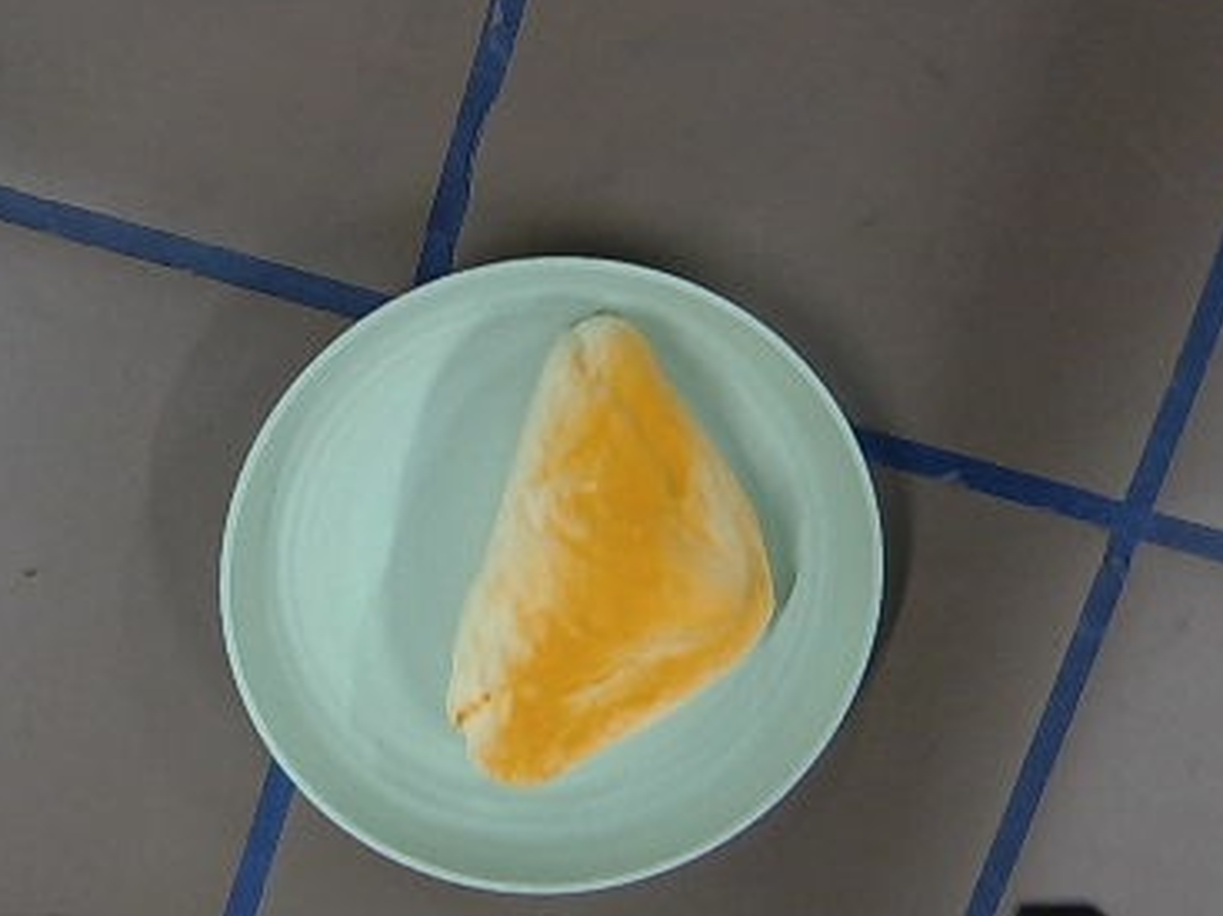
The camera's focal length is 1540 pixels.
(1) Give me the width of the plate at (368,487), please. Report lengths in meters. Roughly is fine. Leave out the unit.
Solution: 0.20
